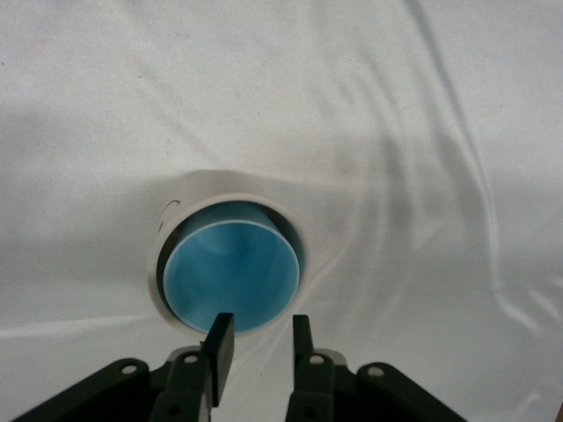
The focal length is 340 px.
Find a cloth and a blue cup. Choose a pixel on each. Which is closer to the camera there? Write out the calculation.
Cloth: pixel (399, 122), depth ≈ 28.9 cm
Blue cup: pixel (231, 263), depth ≈ 26.0 cm
Comparison: 26.0 < 28.9
Closer: blue cup
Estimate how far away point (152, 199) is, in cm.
25.5
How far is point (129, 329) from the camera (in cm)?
27.9
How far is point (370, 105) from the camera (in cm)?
27.8
